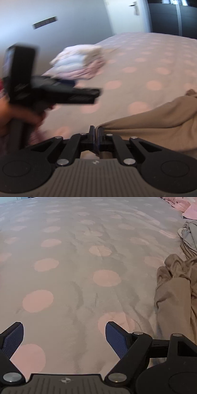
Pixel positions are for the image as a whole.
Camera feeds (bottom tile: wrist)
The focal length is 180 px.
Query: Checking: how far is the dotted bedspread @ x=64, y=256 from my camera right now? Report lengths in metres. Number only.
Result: 0.538
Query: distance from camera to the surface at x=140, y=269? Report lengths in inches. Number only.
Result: 19.6
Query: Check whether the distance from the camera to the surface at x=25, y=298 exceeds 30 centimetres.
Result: yes
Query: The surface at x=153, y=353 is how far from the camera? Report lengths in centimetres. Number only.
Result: 9.6
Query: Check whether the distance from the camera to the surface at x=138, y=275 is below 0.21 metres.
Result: no
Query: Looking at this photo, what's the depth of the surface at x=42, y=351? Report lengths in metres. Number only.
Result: 0.296
